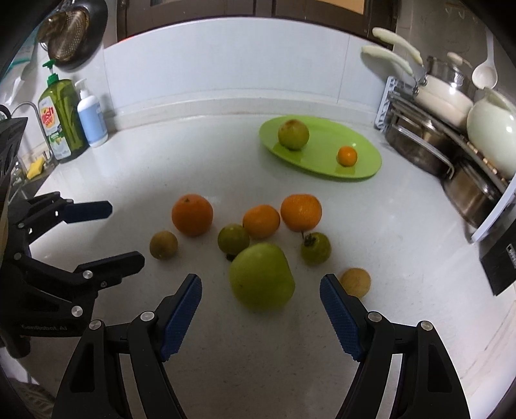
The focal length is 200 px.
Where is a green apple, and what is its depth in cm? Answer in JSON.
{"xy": [262, 282], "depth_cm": 12.2}
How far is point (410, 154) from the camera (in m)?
0.330
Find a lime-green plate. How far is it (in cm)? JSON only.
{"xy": [318, 156], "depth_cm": 29.4}
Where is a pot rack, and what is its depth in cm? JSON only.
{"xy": [395, 86], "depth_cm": 32.5}
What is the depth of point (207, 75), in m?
0.343
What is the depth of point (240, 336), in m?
0.133
